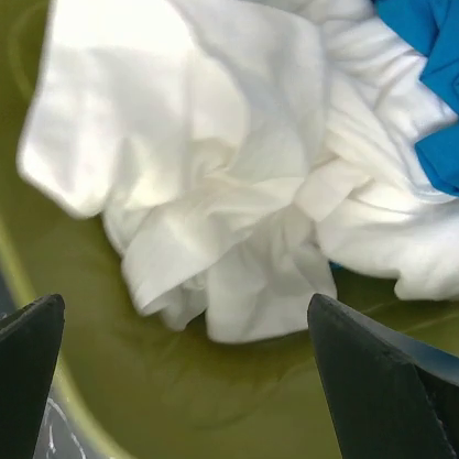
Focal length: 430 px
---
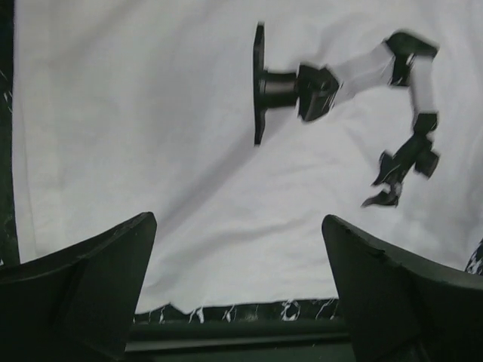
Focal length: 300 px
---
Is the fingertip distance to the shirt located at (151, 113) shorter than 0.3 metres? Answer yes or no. yes
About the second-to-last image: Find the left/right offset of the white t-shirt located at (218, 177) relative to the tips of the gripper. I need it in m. 0.017 metres to the right
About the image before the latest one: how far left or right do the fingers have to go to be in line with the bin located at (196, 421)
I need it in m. 0.005 metres to the right
